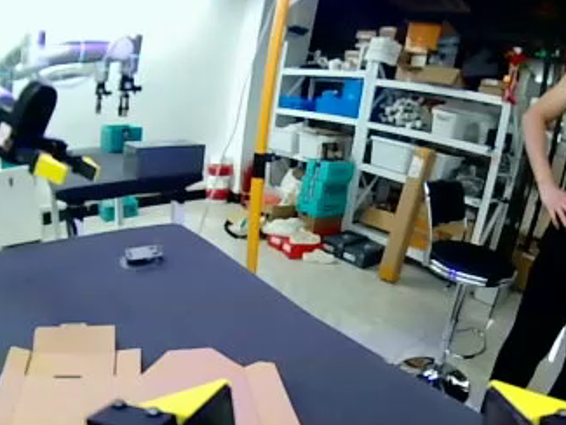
[INFO] depth reading for the spot at pixel [309, 53]: 3.83m.
[INFO] range to the spot at pixel [377, 6]: 3.20m.
[INFO] the spot at pixel [103, 190] z-depth: 1.35m.
[INFO] depth to the spot at pixel [316, 128]: 3.48m.
